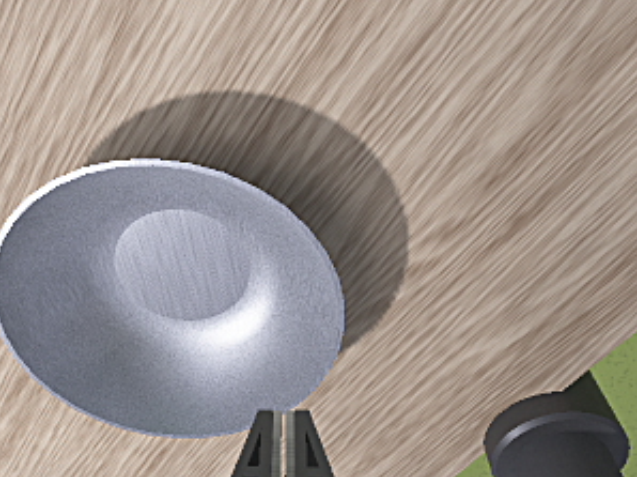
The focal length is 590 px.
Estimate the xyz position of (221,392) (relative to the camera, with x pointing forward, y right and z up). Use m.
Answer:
(0.356, -0.059, -0.092)

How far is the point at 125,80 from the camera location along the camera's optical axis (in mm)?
280

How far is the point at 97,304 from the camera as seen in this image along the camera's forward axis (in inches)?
13.47

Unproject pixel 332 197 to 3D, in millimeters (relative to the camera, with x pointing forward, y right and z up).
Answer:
(319, 7, 22)

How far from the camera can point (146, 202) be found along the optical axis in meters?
0.31

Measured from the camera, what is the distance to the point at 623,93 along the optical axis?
0.959ft

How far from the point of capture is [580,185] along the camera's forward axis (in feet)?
1.05

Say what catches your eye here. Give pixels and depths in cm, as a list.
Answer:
- bowl [165,298]: 34.9 cm

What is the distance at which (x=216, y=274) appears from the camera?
340 millimetres

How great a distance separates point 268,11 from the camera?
0.27 metres

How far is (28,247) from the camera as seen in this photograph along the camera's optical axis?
0.29 metres
